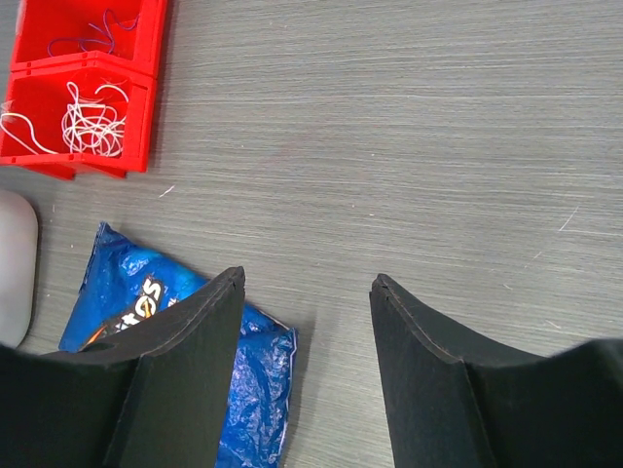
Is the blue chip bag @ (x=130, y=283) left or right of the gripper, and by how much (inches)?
My estimate is 8.1 in to the left.
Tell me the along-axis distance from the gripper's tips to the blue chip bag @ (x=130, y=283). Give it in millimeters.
Roughly 153 mm.
